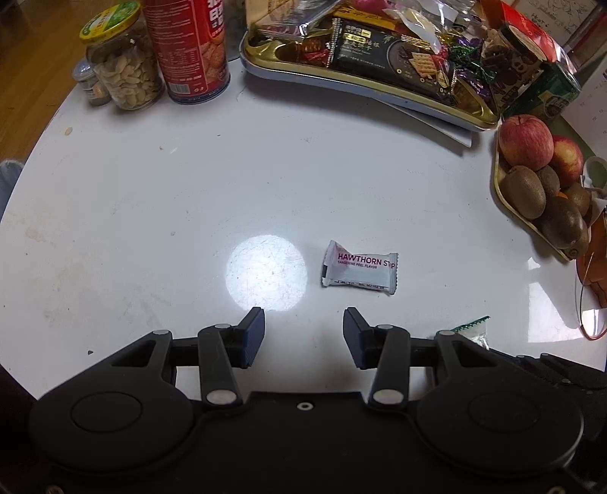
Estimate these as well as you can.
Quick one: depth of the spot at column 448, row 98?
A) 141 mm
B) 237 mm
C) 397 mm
B) 237 mm
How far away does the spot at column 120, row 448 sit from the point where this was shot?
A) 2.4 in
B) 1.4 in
B) 1.4 in
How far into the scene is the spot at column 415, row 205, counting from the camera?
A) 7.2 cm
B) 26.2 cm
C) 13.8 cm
B) 26.2 cm
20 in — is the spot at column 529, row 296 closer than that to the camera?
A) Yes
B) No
A) Yes
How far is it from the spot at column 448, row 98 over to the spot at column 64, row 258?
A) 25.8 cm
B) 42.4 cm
B) 42.4 cm
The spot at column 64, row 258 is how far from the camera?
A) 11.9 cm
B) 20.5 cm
B) 20.5 cm
